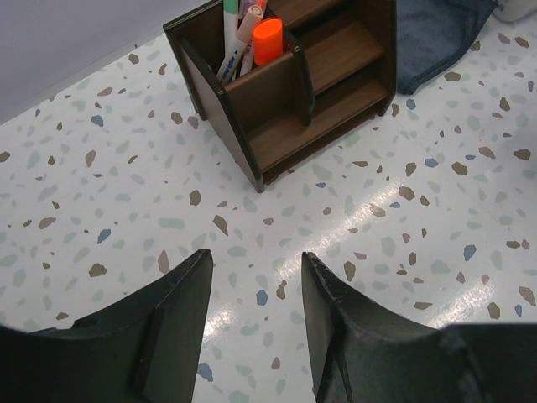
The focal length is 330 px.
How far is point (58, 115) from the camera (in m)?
0.422
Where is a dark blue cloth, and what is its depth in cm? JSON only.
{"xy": [437, 29], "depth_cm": 43.0}
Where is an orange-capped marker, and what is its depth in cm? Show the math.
Location: (267, 37)
Opposite edges: (267, 19), (268, 61)
Apparent size = √((268 - 267)² + (61 - 19)²) = 42 px
Real size ≈ 3.3 cm
Depth = focal length · real size / apparent size = 330 · 3.3 / 42 = 25.9 cm
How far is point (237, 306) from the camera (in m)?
0.337
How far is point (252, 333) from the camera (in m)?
0.327
